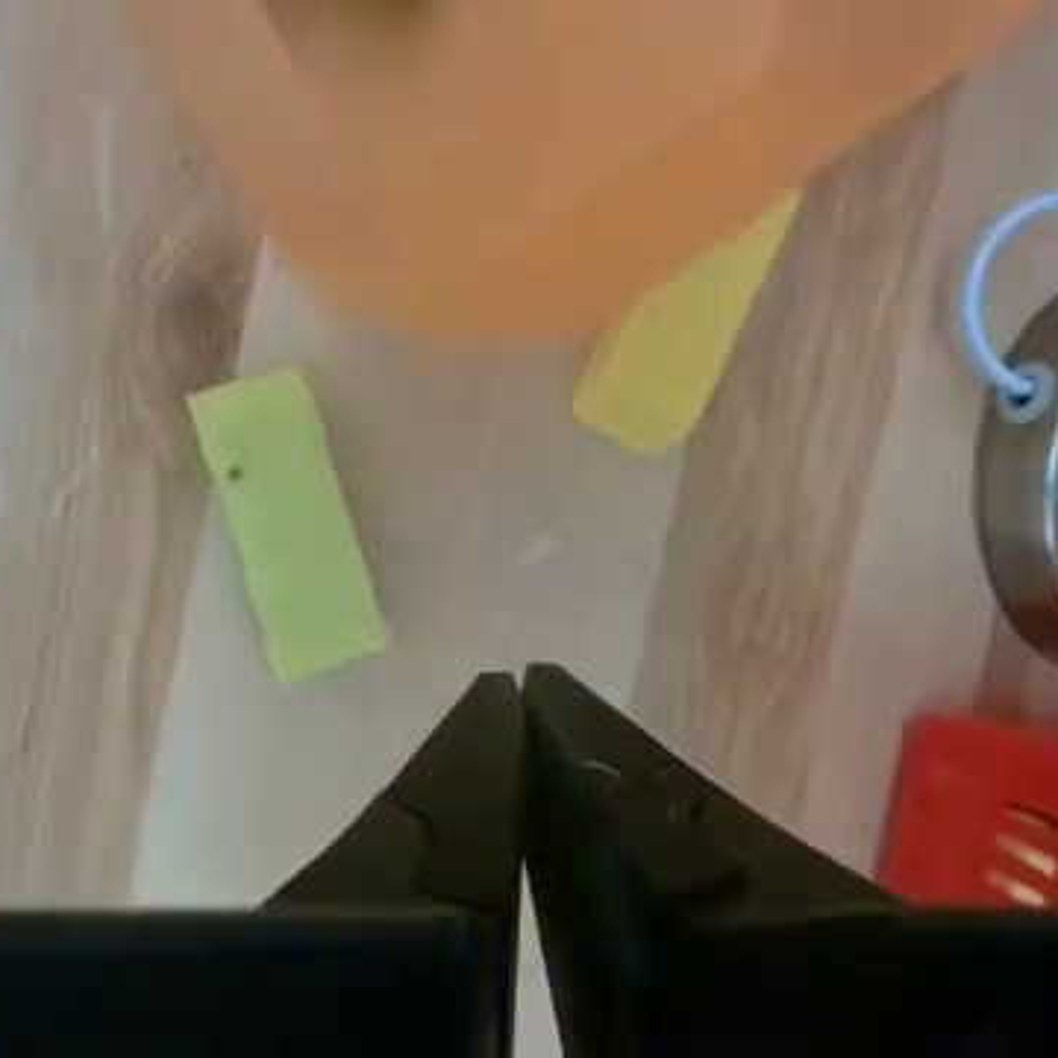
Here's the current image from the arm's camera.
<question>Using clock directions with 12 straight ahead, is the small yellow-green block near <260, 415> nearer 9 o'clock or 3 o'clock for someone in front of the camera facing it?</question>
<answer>3 o'clock</answer>
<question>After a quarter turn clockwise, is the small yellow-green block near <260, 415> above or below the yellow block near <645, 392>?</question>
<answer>above</answer>
